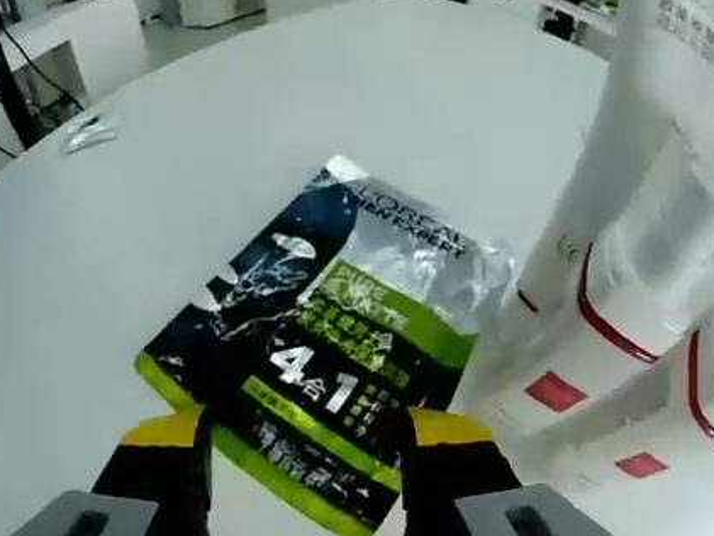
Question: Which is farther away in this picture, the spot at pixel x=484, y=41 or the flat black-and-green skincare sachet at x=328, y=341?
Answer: The spot at pixel x=484, y=41.

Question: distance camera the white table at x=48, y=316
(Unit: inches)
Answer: 5.2 inches.

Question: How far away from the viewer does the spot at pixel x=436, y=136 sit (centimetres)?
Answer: 24.2 centimetres.

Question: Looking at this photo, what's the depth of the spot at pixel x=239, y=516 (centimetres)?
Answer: 9.8 centimetres.

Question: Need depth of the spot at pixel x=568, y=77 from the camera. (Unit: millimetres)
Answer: 396 millimetres.

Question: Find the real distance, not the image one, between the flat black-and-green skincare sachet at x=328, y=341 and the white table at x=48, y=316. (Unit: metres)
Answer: 0.145 metres.

